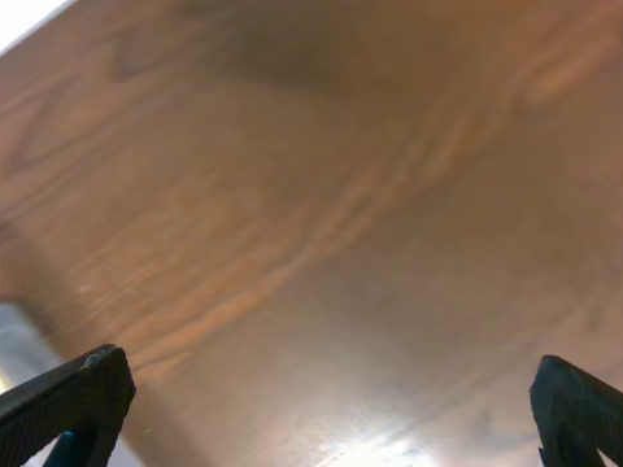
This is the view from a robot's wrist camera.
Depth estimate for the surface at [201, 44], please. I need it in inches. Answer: 16
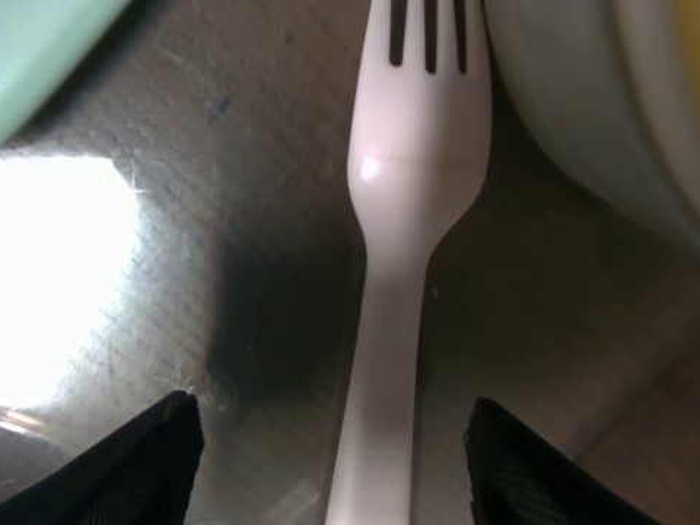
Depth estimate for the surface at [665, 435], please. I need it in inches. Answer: 5
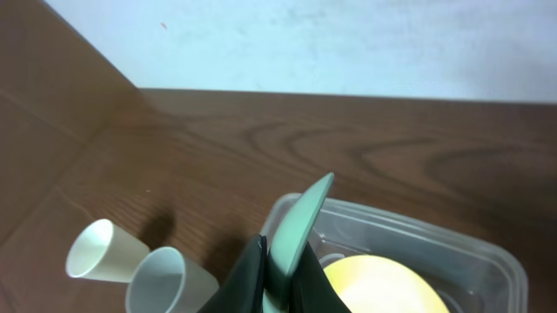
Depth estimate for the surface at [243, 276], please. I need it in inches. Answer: 3
